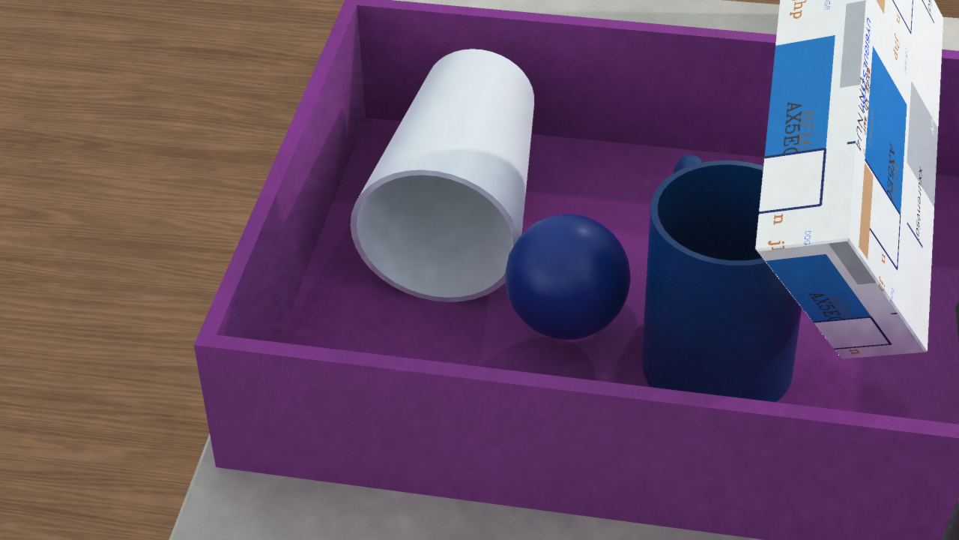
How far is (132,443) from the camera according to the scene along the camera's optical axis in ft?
6.752

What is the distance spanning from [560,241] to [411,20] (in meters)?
0.187

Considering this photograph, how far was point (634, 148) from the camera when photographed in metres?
0.937

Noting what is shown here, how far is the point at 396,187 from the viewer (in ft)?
2.866

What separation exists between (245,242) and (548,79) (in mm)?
217

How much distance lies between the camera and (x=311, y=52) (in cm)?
262.8

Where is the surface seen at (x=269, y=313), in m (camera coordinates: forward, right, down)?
(0.814, -0.096, 0.020)

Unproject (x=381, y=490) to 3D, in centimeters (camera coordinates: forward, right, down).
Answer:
(77.0, -4.2, 9.5)

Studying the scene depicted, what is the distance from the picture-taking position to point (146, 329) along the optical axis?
2199 mm

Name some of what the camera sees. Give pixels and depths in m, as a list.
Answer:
- box (854, 169): 0.685 m
- ball (567, 277): 0.780 m

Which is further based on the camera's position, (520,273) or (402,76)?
(402,76)

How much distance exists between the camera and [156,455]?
2.044 m

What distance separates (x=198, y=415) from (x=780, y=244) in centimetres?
148.4

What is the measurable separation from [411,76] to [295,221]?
13.5cm

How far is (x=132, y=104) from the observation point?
254.3cm

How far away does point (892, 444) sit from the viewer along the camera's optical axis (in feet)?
2.277

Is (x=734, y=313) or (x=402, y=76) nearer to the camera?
(x=734, y=313)
